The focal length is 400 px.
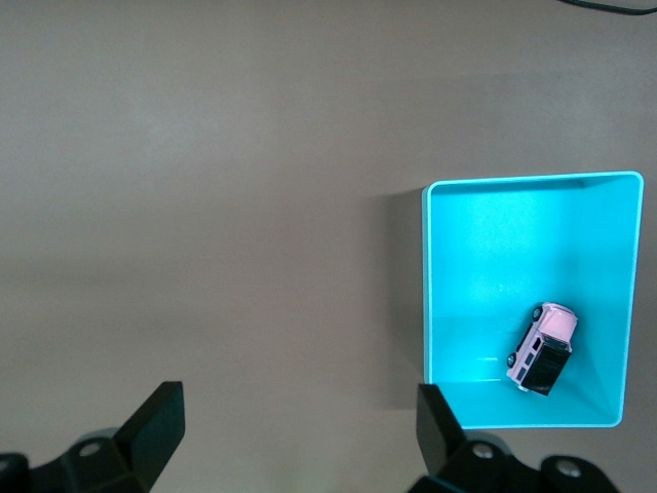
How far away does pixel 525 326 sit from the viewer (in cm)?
58.7

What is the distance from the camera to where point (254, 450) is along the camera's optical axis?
64.9 cm

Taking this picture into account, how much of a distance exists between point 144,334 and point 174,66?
40.2 cm

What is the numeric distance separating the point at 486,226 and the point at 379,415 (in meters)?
0.334

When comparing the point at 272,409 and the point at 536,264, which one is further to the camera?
the point at 272,409

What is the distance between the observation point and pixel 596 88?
1.707ft

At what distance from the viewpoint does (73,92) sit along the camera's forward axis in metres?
0.559

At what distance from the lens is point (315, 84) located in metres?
0.539

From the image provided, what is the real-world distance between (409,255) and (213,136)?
12.86 inches

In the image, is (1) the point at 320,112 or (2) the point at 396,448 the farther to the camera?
(2) the point at 396,448

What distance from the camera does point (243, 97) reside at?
54.7cm

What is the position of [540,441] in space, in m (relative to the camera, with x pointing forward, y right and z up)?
(0.618, 0.329, -0.303)

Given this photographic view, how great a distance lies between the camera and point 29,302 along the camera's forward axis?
622 millimetres

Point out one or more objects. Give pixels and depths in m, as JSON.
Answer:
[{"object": "jeep", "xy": [542, 347], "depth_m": 0.536}, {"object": "bin", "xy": [493, 245], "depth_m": 0.568}]

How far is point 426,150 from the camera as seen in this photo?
1.794 feet

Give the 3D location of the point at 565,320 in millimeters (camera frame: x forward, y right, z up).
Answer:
(548, 326, -101)

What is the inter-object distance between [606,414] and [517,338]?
5.44 inches

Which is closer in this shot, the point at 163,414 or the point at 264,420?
the point at 163,414
